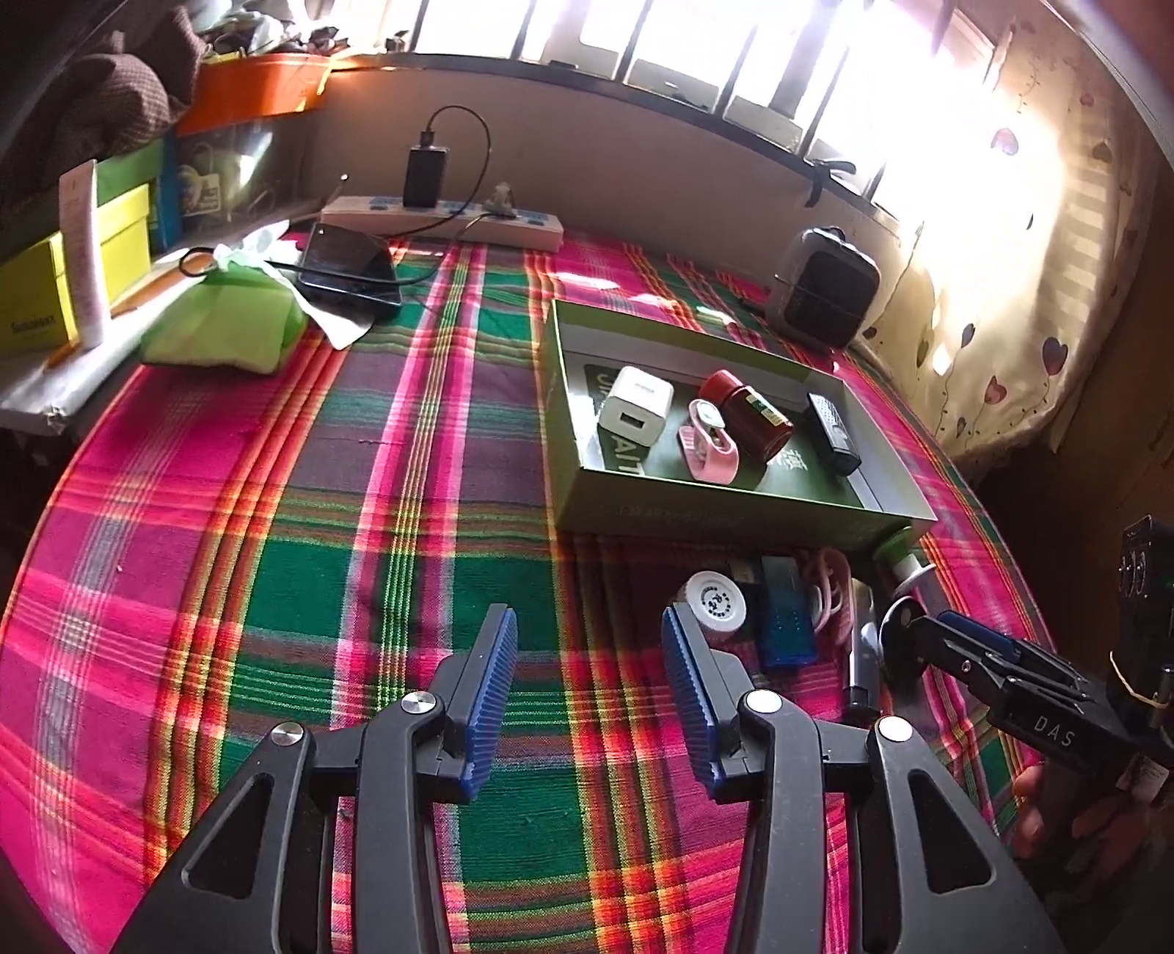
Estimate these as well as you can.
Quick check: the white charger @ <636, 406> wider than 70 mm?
No.

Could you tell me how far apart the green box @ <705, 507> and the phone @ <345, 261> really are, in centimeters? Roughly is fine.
29

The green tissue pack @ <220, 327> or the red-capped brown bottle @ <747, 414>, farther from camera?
red-capped brown bottle

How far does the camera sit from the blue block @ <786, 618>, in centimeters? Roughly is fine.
17

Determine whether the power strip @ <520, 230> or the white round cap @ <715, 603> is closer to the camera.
white round cap

